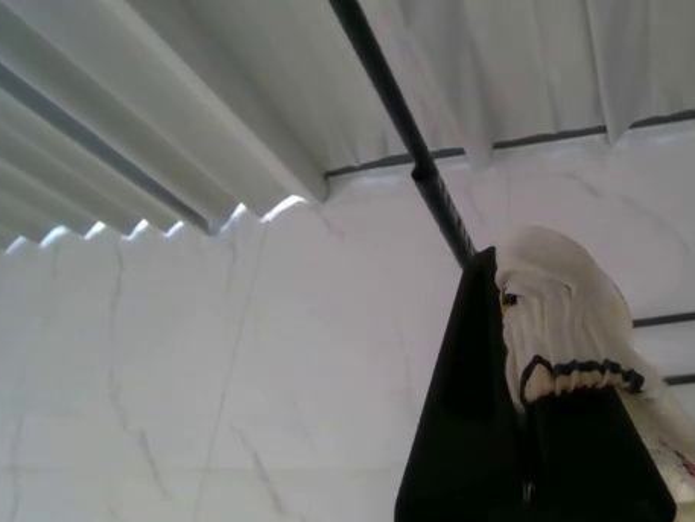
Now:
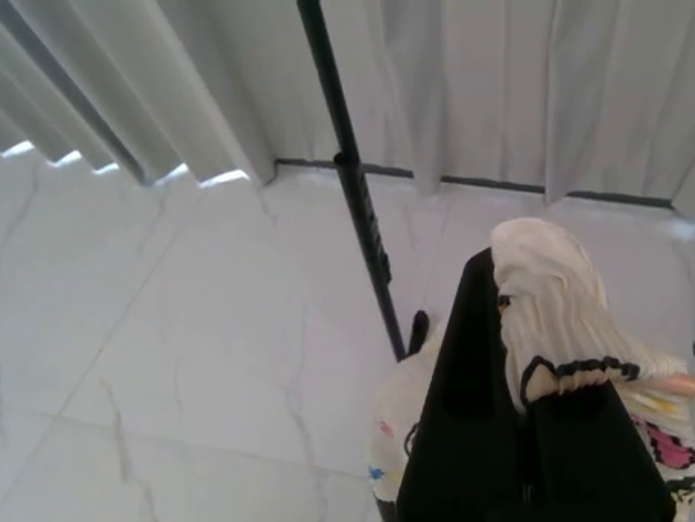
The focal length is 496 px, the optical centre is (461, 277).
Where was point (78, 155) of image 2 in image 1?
[146, 223]
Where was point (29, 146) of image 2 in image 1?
[102, 226]
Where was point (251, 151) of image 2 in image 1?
[300, 172]
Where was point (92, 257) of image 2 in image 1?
[187, 315]
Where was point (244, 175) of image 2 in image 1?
[299, 199]
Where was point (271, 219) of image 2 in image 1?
[338, 235]
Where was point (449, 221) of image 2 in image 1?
[513, 189]
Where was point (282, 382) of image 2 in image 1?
[395, 393]
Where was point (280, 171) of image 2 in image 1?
[332, 184]
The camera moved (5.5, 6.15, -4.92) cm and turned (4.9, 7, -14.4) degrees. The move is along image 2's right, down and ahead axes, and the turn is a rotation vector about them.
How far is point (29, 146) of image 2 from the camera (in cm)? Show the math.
In image 1: (102, 226)
Lens distortion: too large to triangulate
Estimated depth ≈ 163.7 cm
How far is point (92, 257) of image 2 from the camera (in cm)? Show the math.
In image 1: (187, 315)
Lens distortion: small
Corrected for the turn = (187, 315) rotated by (-4.9, -7, 14.4) degrees = (94, 279)
Disparity in y = 279 − 257 = 22 px
Pixels from centre = 279 − 277 = 2 px
Depth = (focal length × move down − pixels from centre × move ahead) ÷ disparity = (496 × 6.15 − 2 × (-4.92)) ÷ 22 = (3050.4 − (-9.84)) ÷ 22 = 3060.24 ÷ 22 = 139.1 cm
